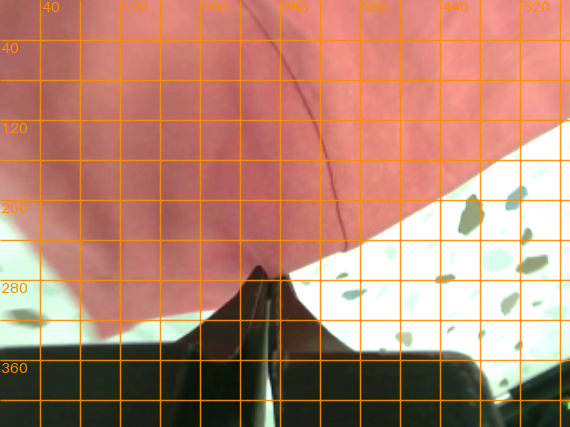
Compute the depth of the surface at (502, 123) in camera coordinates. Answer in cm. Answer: 16.0 cm, roughly.
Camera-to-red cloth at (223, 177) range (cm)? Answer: Depth: 16.3 cm.
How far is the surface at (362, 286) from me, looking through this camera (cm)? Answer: I'd estimate 20.9 cm.
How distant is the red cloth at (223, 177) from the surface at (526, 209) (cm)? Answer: Best guess: 16.9 cm.
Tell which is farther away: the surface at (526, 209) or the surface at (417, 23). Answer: I'd go with the surface at (526, 209).
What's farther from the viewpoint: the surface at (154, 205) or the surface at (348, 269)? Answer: The surface at (348, 269) lies farther out.
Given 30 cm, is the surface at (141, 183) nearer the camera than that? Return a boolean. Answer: true
